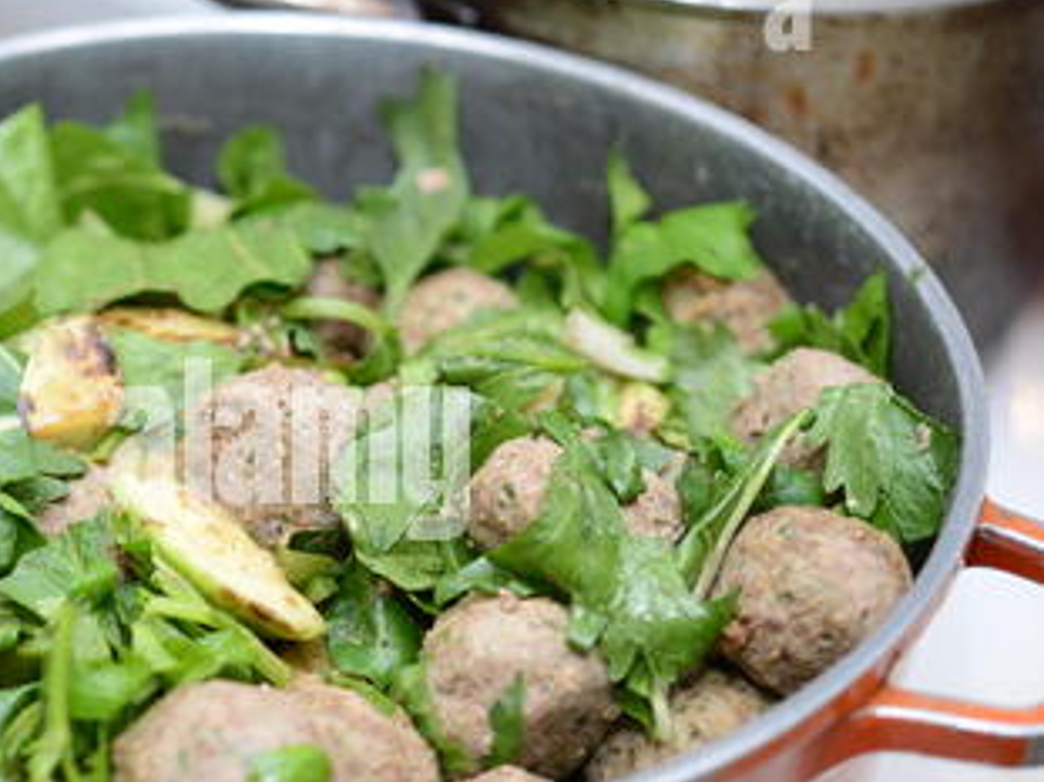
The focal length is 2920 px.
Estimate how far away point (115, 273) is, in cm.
72.1
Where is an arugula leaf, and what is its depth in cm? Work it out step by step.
Location: (615, 589)
Edge pixels: (548, 484), (676, 679)
Size in pixels = √((676 - 548)² + (679 - 484)²) = 233 px
Actual size ≈ 4.9 cm
Depth = focal length · actual size / size in pixels = 2920 · 4.9 / 233 = 61.4 cm
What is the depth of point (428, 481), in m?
0.641
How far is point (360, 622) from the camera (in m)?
0.643
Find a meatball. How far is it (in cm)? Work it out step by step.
Location: (250, 726)
Edge pixels: (115, 760), (434, 760)
Size in pixels = 434 - 115 = 319 px
Actual size ≈ 6.3 cm
Depth = focal length · actual size / size in pixels = 2920 · 6.3 / 319 = 57.7 cm
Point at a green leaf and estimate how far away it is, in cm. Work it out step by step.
Location: (169, 266)
Edge pixels: (38, 276), (307, 256)
Size in pixels = √((307 - 38)² + (276 - 256)²) = 270 px
Actual size ≈ 6.7 cm
Depth = focal length · actual size / size in pixels = 2920 · 6.7 / 270 = 72.5 cm
